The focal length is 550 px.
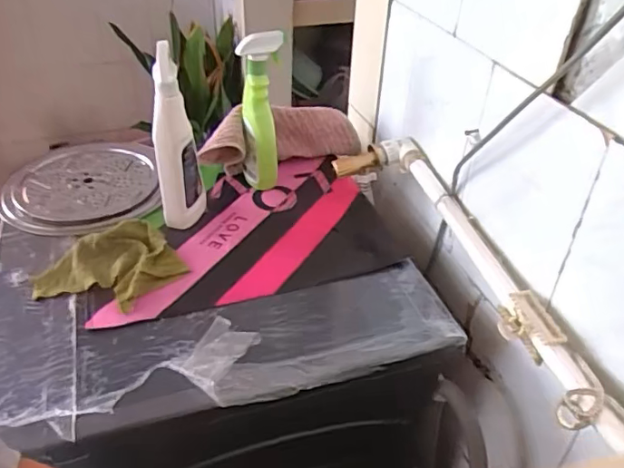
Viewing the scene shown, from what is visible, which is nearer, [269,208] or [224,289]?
[224,289]

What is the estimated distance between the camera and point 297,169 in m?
0.94

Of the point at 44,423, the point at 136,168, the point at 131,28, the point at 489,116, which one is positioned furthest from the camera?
the point at 131,28

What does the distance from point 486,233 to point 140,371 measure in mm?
455

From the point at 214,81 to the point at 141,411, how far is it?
1.40 m

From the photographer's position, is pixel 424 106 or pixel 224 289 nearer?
pixel 224 289

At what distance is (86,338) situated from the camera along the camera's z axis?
0.65 metres

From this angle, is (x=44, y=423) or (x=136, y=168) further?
(x=136, y=168)

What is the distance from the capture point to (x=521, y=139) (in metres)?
0.62

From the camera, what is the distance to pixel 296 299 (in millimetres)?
717

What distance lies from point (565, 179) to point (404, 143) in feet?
0.99

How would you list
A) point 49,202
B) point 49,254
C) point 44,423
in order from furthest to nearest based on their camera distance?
point 49,202 → point 49,254 → point 44,423

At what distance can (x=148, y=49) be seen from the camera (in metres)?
1.73

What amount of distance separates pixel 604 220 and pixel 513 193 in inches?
5.70

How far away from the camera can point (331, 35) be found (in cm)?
197.7

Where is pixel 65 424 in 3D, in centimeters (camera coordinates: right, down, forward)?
(-24.9, 19.2, 55.6)

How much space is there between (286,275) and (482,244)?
263 mm

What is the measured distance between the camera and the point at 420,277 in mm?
745

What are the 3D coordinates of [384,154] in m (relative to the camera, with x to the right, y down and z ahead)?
(0.110, -0.121, 0.841)

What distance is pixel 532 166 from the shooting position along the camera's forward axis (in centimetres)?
62.3

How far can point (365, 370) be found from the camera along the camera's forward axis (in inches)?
25.01

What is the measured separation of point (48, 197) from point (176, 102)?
0.29m

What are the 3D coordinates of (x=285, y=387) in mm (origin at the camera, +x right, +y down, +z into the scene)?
(-29, 169, 606)
